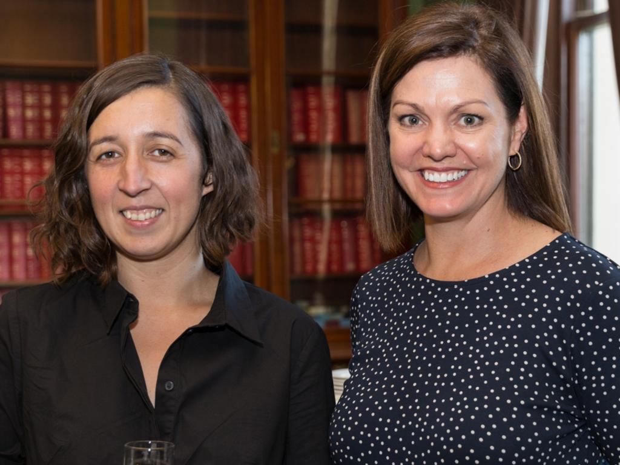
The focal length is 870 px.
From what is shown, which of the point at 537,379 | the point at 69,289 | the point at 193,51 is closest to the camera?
the point at 537,379

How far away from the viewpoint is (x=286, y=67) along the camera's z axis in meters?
4.29

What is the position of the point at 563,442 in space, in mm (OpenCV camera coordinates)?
(438, 362, 1506)

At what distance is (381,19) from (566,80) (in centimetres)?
116

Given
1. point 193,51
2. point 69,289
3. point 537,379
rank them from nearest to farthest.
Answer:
point 537,379 < point 69,289 < point 193,51

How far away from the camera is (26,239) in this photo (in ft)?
13.5

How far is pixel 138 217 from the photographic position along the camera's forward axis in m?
1.73

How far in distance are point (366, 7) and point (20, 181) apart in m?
1.90

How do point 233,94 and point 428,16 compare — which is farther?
point 233,94

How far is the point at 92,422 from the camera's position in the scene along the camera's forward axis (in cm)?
167

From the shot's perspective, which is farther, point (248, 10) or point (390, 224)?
point (248, 10)

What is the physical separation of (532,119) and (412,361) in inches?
20.6

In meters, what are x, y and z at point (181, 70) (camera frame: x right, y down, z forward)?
(-0.27, -0.34, 1.85)

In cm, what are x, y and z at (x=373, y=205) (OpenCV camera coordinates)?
(14, -6, 199)

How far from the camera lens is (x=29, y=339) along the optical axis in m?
1.75

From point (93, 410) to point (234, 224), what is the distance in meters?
0.52

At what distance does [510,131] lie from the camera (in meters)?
1.68

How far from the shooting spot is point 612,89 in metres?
3.69

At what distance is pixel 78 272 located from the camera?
1893 mm

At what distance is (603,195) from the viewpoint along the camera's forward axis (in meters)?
3.77

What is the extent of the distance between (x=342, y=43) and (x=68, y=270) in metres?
2.84

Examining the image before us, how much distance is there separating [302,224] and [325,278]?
304 mm
